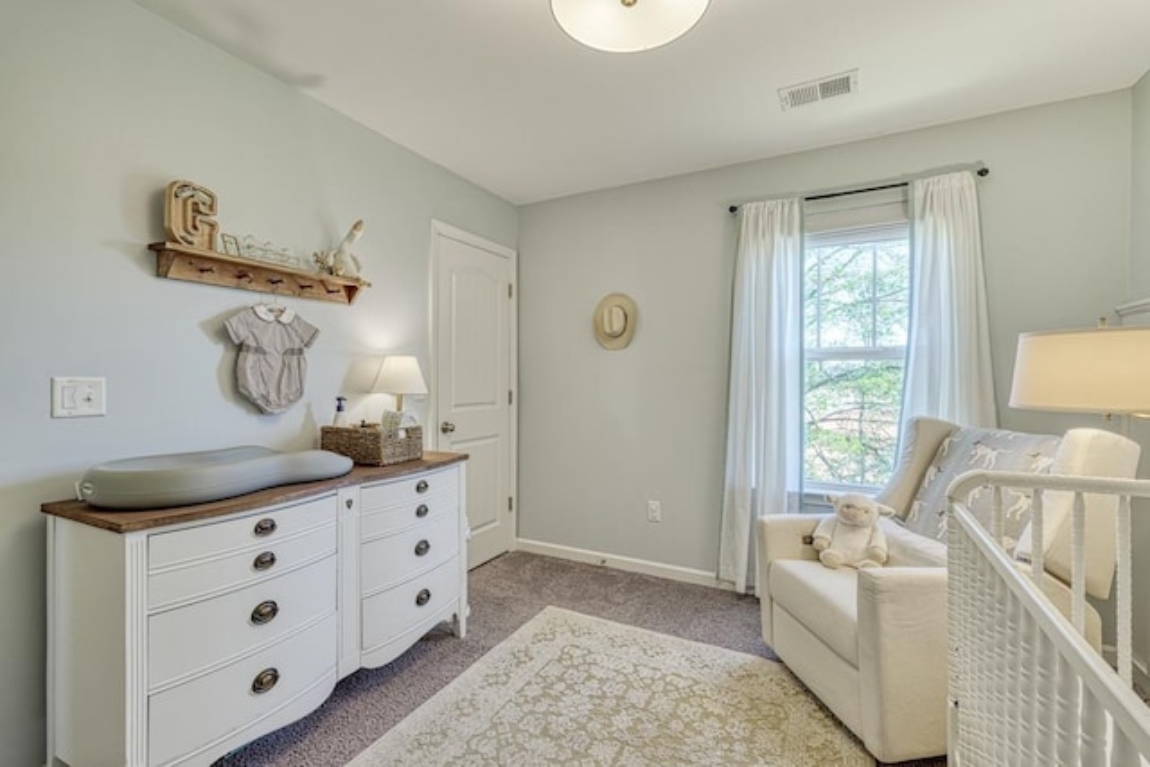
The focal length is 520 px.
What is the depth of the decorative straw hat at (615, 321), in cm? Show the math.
Edge pixels: (615, 292), (615, 350)
True span ≈ 36.2 cm
Apparent span = 350 - 292 = 58 px
Depth = focal length · true span / apparent span = 520 · 36.2 / 58 = 324.6 cm
